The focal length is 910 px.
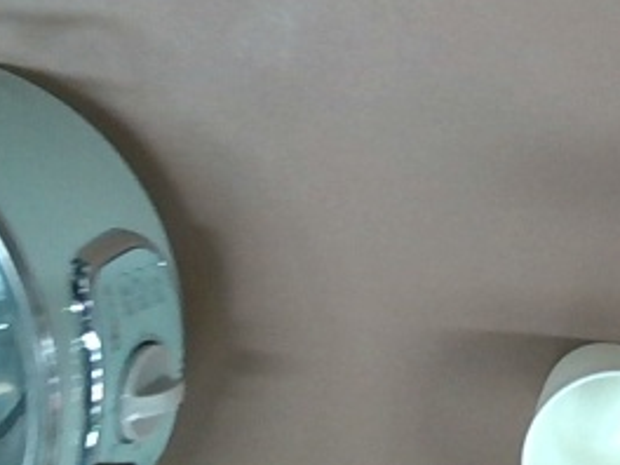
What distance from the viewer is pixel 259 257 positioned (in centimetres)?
46.1

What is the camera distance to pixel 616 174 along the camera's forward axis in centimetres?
41.4

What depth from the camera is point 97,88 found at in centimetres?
46.7

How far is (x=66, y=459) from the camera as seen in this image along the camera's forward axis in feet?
1.18

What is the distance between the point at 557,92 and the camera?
1.362ft

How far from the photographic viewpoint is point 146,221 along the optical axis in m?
0.43

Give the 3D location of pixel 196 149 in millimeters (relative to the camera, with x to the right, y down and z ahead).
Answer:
(-54, -42, 461)

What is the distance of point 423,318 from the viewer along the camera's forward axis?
44.6cm

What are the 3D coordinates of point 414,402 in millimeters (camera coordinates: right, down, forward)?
(52, 83, 453)

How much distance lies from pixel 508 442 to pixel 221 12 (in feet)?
0.83

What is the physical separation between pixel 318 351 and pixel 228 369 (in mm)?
47

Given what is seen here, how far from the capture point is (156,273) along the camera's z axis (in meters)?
0.40

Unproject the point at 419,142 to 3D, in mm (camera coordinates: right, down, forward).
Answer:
(53, -44, 434)

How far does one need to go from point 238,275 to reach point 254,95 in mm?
90

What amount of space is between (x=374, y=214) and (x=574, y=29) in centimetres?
13.0

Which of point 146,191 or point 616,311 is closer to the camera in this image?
point 616,311

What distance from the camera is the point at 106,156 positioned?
1.410 ft

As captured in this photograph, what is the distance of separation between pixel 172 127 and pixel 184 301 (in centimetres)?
8.7

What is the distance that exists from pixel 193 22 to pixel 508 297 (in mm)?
203
